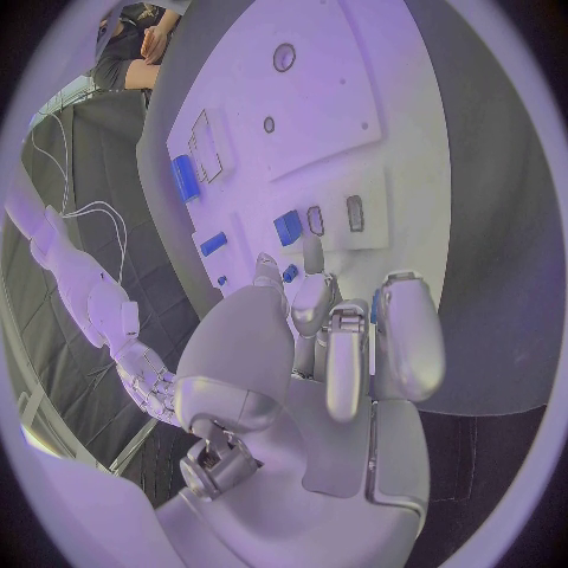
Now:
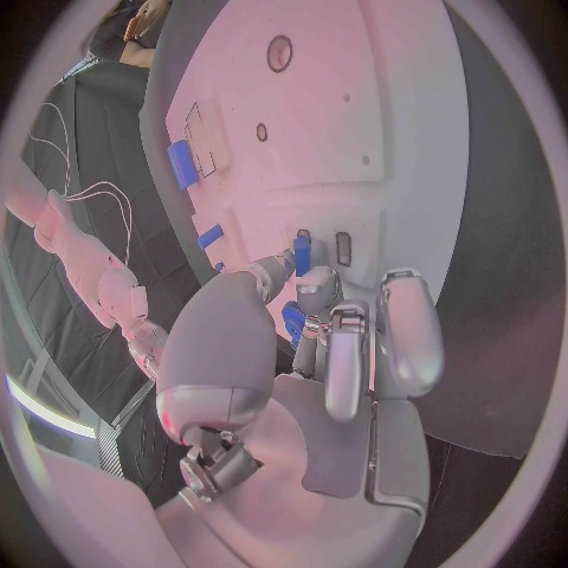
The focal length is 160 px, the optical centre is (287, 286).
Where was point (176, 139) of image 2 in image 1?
[179, 154]
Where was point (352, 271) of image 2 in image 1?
[364, 236]
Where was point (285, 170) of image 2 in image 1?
[293, 154]
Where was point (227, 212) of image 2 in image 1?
[231, 216]
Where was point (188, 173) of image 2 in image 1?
[191, 186]
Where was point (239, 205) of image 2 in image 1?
[244, 205]
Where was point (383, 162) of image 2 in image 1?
[379, 125]
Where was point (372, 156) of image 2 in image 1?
[369, 121]
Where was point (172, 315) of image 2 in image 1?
[170, 354]
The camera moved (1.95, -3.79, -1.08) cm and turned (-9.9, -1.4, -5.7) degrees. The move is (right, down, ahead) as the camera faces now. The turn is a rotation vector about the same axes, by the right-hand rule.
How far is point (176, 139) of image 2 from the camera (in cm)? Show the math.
In image 1: (179, 154)
Lens distortion: too large to triangulate
Estimated depth ≈ 19.8 cm
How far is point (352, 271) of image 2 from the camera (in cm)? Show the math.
In image 1: (364, 236)
Lens distortion: too large to triangulate
Estimated depth ≈ 12.5 cm
